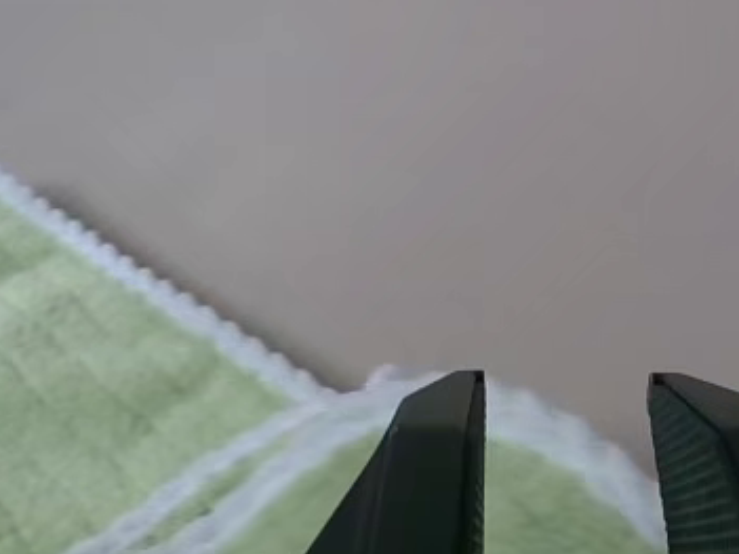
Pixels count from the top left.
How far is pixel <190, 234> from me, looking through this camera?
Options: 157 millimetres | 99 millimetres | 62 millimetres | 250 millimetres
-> 250 millimetres
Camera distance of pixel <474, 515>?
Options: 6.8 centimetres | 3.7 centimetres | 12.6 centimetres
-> 6.8 centimetres
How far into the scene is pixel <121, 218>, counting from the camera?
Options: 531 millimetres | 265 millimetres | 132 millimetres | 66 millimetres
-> 265 millimetres
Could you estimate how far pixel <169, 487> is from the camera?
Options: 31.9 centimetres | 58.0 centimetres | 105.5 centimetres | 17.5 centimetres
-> 17.5 centimetres
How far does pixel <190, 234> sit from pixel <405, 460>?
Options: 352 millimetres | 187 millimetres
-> 187 millimetres
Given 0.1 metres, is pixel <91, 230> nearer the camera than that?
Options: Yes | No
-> No
